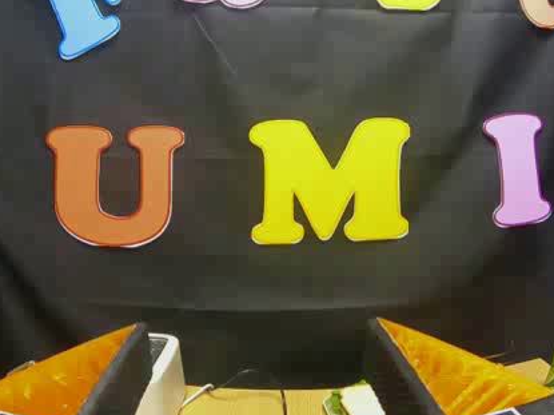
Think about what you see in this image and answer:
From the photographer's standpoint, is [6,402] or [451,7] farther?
[451,7]

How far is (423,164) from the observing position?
86.1 centimetres

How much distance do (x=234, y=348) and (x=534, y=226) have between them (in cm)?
73.5

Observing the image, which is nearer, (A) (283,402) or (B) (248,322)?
(A) (283,402)

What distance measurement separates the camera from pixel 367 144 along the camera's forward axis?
0.859 meters

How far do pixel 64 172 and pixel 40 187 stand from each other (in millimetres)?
69

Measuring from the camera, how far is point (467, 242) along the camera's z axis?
2.864 ft

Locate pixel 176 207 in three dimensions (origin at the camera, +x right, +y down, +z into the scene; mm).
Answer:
(-202, 3, 850)

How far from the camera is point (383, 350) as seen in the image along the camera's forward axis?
13.4 centimetres

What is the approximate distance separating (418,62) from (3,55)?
95.9cm

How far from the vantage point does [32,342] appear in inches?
33.20

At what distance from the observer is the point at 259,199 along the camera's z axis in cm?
85.8

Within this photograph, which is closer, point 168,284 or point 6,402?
point 6,402

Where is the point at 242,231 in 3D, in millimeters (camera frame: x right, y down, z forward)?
(-70, 56, 862)

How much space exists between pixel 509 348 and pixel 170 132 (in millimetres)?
967

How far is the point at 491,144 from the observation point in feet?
2.797

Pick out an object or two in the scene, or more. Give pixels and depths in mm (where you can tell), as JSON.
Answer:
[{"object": "white toaster", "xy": [158, 384]}, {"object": "sandwich", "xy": [361, 408], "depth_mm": 667}]

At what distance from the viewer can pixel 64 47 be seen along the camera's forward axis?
2.654 feet
